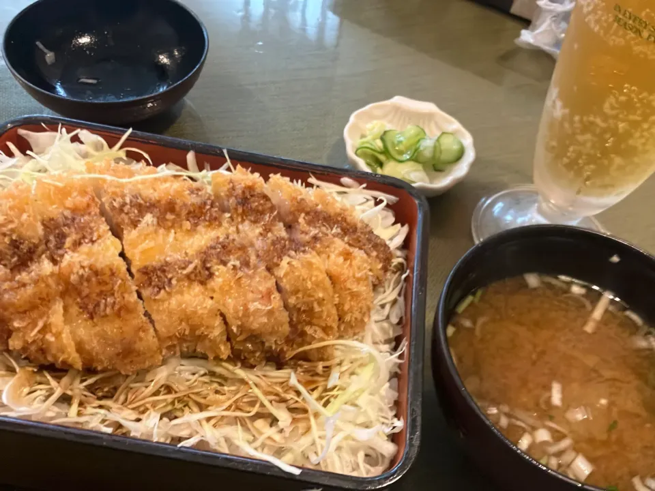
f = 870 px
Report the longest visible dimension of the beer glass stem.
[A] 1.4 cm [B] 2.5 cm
[B]

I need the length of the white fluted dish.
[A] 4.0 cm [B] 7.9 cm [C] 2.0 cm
[B]

